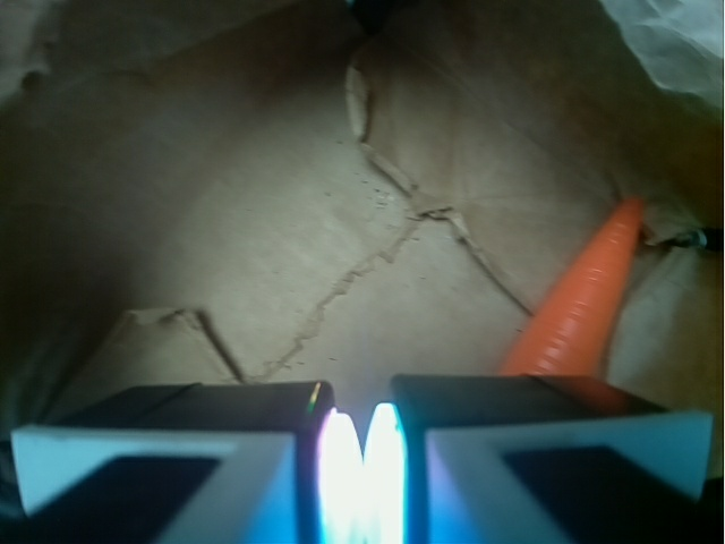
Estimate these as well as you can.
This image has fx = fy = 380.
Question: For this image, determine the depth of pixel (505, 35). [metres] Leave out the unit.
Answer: 0.137

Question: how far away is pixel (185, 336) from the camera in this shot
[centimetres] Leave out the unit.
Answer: 15.2

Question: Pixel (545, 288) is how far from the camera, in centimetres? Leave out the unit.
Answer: 14.7

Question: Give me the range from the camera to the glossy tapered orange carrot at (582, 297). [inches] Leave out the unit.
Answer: 5.0

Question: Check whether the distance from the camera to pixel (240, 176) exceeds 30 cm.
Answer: no

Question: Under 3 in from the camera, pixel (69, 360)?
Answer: no

